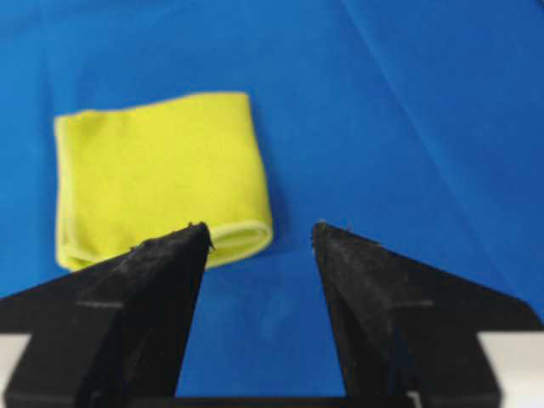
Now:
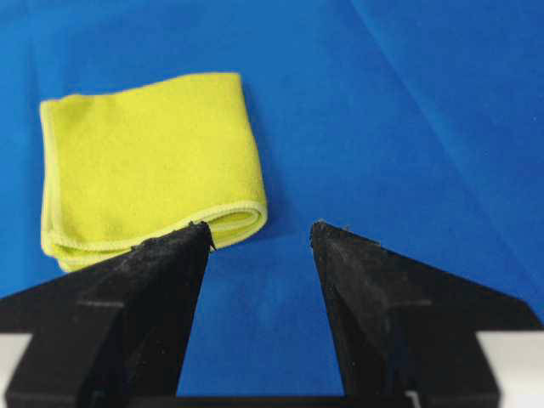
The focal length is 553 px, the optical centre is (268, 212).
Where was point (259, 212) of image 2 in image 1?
[265, 231]
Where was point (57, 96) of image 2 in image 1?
[71, 111]
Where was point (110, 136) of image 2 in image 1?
[122, 152]
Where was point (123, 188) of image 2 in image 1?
[135, 203]
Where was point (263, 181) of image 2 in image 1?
[268, 199]
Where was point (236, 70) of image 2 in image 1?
[243, 90]
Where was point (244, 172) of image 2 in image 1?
[250, 191]
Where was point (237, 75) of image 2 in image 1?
[244, 95]
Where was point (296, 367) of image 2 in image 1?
[296, 378]
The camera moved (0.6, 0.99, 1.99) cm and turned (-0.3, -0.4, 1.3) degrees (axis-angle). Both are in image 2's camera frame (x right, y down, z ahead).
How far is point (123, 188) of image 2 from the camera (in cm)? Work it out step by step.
In image 1: (135, 203)
Lens distortion: small
Without the rotation = (135, 203) rotated by (0.3, 0.4, -1.3) degrees = (139, 203)
Shift in x = 139 - 123 = 16 px
Pixels from centre = 139 - 268 = -129 px
Depth = (focal length * move right - pixels from centre * move ahead) / shift = (553 * 0.6 - (-129) * 1.99) / 16 = (331.8 - (-256.71)) / 16 = 588.51 / 16 = 36.8 cm
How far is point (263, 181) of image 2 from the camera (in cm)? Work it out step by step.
In image 1: (268, 199)
Lens distortion: small
Without the rotation = (268, 199) rotated by (0.3, 0.4, -1.3) degrees = (272, 196)
Shift in y = 196 - 181 = 15 px
Pixels from centre = 196 - 212 = -16 px
Depth = (focal length * move down - pixels from centre * move ahead) / shift = (553 * 0.99 - (-16) * 1.99) / 15 = (547.47 - (-31.84)) / 15 = 579.31 / 15 = 38.6 cm
